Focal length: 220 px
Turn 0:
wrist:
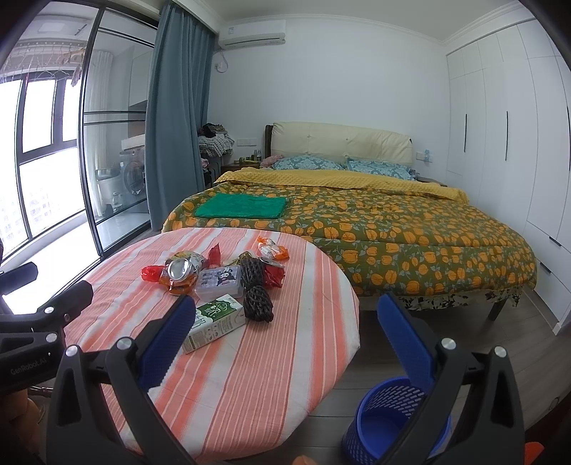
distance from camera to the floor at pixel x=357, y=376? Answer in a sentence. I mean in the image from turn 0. I'd estimate 0.68 m.
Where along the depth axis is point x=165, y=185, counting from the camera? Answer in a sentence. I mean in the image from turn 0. It's 1.75 m away.
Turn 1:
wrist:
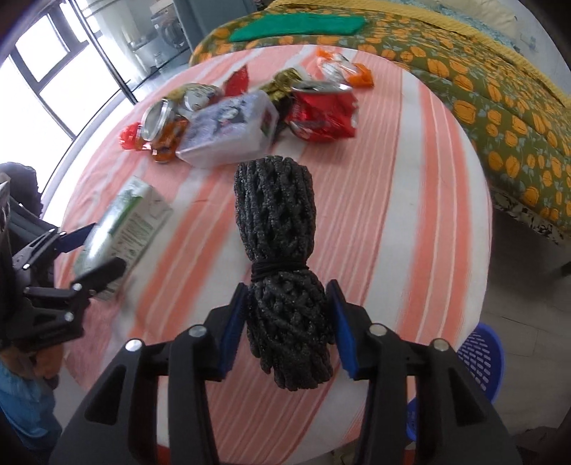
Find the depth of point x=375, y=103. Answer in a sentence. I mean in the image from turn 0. I'd say 2.12 m.
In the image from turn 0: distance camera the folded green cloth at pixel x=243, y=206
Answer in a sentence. I'd say 0.92 m.
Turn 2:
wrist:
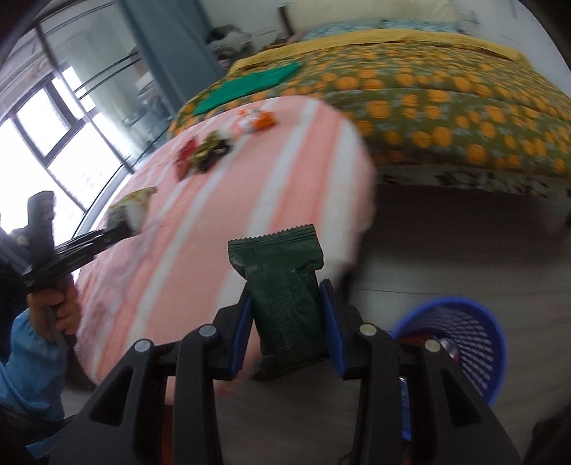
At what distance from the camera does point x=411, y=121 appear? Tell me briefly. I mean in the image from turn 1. Approximately 0.19 m.
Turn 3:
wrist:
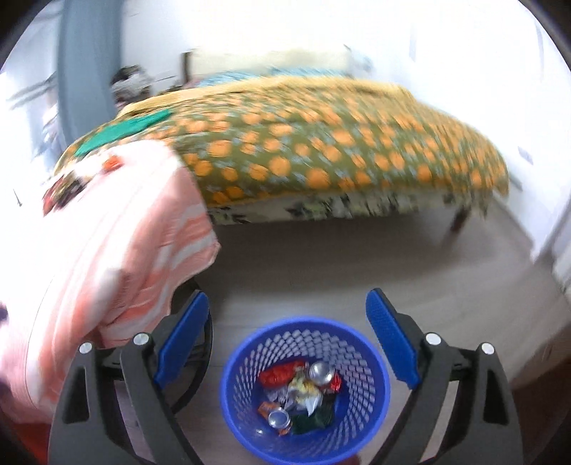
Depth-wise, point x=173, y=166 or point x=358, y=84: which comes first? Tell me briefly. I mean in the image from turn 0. Point x=173, y=166, by the look of it.
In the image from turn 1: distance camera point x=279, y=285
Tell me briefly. Depth: 0.11 m.
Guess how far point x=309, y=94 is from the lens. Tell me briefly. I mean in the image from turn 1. Maybe 0.15 m.
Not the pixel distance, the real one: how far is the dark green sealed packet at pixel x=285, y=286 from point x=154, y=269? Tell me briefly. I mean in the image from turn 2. approx 0.22 m
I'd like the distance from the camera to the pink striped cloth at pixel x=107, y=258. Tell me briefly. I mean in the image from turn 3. Approximately 0.16 m.
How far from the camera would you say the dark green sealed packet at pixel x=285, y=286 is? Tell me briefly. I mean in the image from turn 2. 0.11 m or so.
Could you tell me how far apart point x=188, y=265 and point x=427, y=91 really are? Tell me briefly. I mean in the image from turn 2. roughly 0.56 m
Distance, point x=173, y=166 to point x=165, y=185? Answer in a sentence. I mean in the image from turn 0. The distance is about 0.20 m.
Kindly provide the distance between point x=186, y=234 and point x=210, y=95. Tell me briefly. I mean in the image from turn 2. Straight line: 0.73 m.
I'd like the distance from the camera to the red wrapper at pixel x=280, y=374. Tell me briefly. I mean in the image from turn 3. Roughly 0.42 m from the viewpoint.
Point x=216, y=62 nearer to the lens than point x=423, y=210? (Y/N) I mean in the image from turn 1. N.
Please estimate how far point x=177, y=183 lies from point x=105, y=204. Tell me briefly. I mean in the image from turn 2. Roughly 3.02 m.
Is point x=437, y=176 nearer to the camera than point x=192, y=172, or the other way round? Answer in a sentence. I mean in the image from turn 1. Point x=437, y=176 is closer.
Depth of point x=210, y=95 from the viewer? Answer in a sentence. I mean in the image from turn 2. It's roughly 0.70 m from the lens.
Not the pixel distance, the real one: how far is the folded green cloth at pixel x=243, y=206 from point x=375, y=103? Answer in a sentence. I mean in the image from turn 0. I'd say 2.28 m.
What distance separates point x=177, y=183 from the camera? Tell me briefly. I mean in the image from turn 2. Estimated at 0.37 m.
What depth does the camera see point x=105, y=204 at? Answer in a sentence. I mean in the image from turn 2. The camera is 2.29 m from point x=105, y=204.
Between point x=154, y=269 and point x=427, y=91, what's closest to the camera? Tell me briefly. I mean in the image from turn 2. Should be point x=154, y=269.
